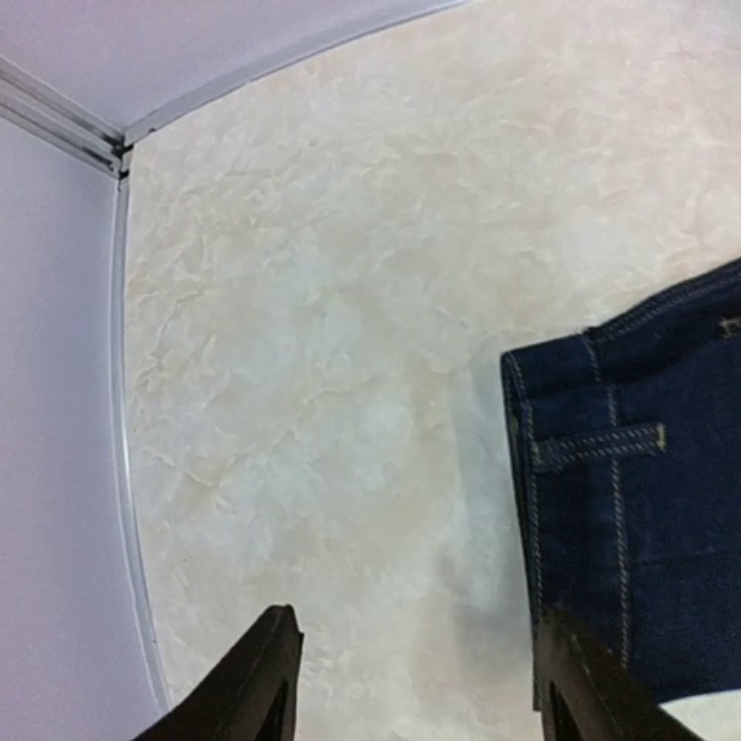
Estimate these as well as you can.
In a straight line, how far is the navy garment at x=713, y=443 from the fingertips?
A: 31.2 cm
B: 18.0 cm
B: 18.0 cm

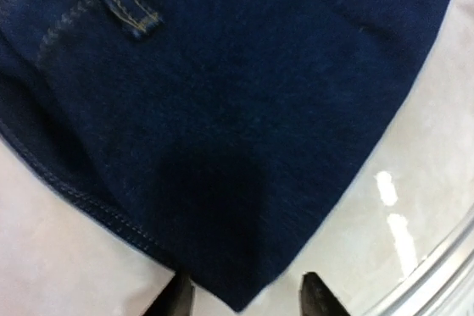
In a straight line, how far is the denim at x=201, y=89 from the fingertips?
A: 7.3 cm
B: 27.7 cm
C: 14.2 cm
A: 7.3 cm

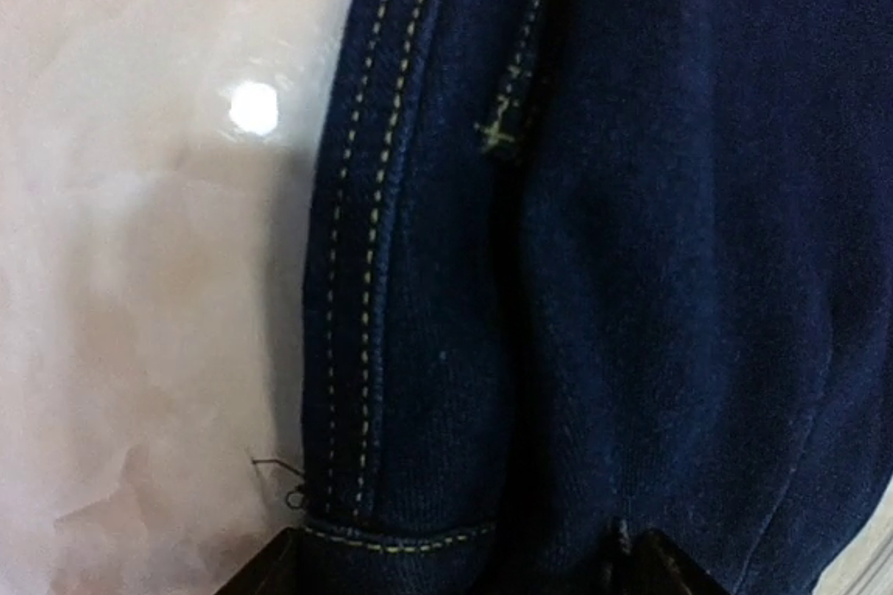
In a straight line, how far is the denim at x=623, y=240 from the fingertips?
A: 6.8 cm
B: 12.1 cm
A: 6.8 cm

